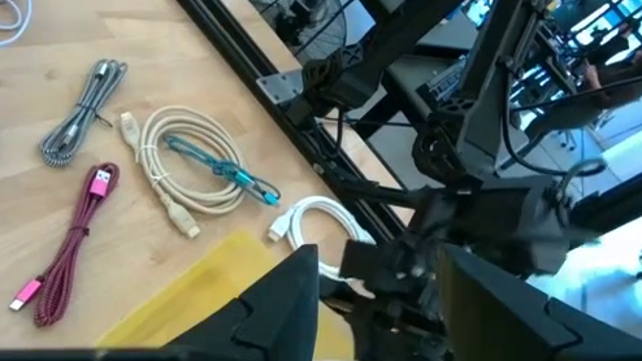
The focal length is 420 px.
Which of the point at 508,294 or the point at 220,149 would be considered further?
the point at 220,149

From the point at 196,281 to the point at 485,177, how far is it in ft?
1.00

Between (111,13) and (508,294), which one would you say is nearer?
(508,294)

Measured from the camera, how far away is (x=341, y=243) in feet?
2.04

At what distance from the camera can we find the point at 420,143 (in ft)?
1.31

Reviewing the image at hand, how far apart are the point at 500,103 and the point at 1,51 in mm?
514

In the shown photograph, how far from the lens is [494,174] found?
395 millimetres

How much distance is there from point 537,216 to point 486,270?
25.3cm

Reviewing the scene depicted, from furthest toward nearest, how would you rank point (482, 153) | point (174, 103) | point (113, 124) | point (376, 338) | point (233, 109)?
point (233, 109)
point (174, 103)
point (113, 124)
point (482, 153)
point (376, 338)

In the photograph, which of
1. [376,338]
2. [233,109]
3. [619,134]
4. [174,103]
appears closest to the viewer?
[376,338]

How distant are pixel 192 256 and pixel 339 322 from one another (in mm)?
192

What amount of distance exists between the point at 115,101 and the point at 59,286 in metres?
0.24

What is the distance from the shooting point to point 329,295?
1.252 ft

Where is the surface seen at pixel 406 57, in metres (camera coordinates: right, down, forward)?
(0.213, -0.306, 1.043)

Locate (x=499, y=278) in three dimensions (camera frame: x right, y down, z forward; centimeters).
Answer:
(3.6, 2.0, 8.2)

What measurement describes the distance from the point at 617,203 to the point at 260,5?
2.00 metres

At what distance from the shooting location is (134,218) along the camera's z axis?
1.440ft

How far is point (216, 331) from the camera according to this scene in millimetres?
63

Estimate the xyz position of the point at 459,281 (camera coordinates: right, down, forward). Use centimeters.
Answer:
(3.0, 2.1, 8.8)

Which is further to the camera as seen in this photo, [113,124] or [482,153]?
[113,124]

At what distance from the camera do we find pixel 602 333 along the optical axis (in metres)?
0.06

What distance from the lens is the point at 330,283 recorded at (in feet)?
1.26

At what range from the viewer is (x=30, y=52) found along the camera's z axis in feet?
1.54
